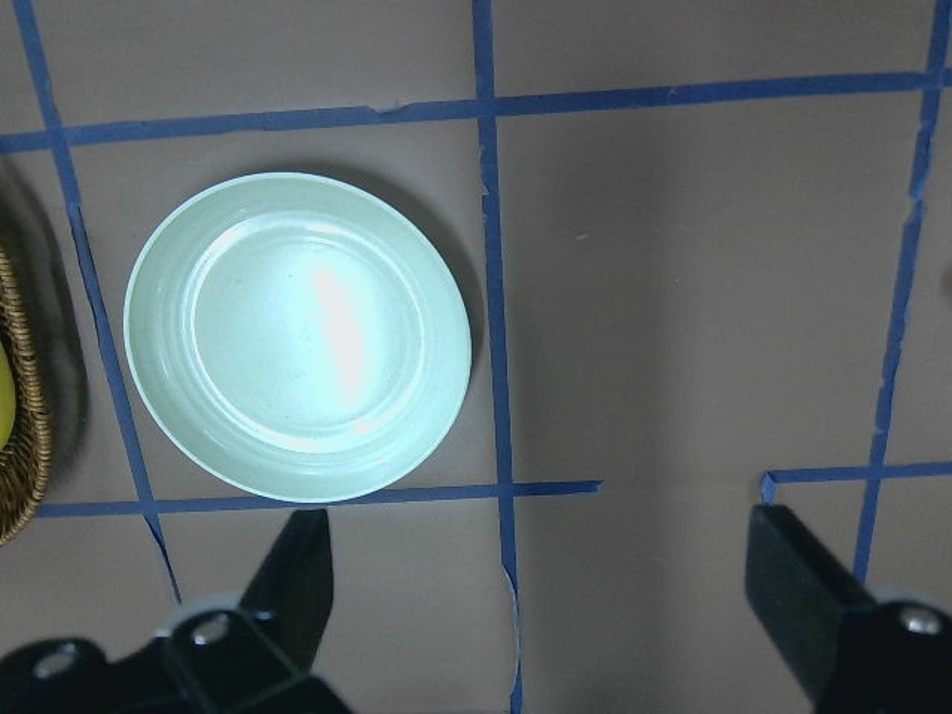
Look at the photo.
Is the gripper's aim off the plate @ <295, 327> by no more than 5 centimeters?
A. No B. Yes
A. No
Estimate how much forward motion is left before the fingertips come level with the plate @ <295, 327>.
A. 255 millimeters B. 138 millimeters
A. 255 millimeters
